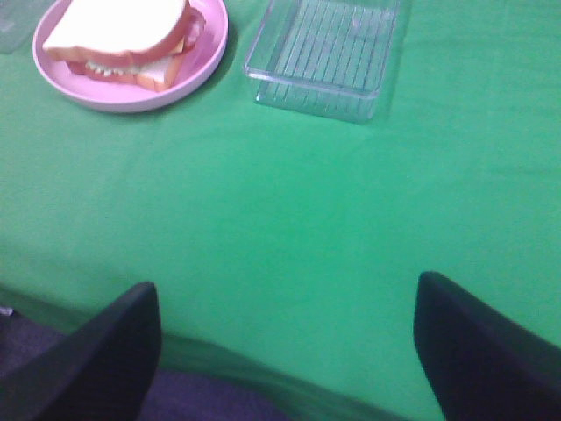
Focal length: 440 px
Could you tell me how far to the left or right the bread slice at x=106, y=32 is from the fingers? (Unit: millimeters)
left: 163 mm
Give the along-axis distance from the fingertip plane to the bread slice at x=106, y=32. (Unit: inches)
14.3 in
